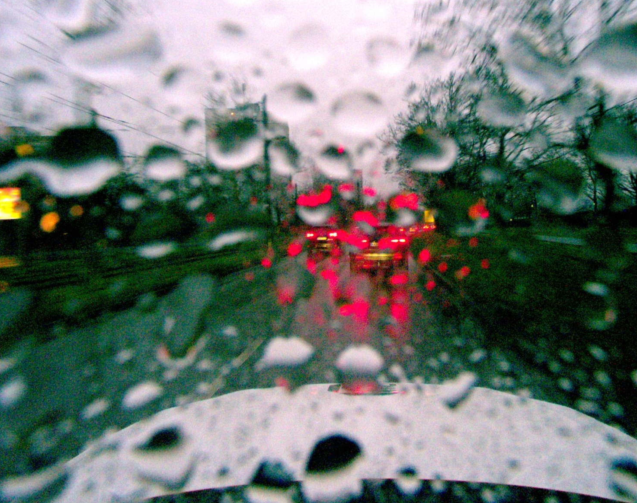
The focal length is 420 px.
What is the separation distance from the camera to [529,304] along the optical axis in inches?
254

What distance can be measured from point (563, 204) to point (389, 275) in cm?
5712

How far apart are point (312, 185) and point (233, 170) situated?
67.0 feet

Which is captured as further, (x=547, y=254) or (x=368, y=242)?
(x=547, y=254)

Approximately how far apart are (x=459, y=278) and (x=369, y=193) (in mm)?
3769

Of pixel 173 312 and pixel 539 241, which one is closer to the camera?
pixel 173 312

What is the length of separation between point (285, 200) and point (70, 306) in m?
52.6

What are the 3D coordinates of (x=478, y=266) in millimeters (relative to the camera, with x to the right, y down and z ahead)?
(4603, 420, 11684)

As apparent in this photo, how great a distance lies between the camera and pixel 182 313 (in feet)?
26.0

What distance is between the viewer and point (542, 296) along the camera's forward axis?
6975mm

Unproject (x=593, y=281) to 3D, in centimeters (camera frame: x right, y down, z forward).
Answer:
(552, 59, 797)

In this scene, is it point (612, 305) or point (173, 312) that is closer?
point (612, 305)

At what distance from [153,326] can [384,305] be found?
7.09 meters

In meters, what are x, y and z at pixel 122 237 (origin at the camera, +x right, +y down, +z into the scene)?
(-21.42, -1.69, 48.64)

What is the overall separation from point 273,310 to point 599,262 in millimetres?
9346

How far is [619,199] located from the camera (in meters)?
9.28

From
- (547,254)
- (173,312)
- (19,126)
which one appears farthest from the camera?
(19,126)

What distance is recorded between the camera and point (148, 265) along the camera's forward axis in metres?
18.0

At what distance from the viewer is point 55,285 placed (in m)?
11.9

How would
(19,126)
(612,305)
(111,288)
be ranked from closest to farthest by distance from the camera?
1. (612,305)
2. (111,288)
3. (19,126)

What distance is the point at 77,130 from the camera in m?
9.11

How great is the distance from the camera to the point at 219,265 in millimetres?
15288

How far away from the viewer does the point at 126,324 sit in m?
7.15
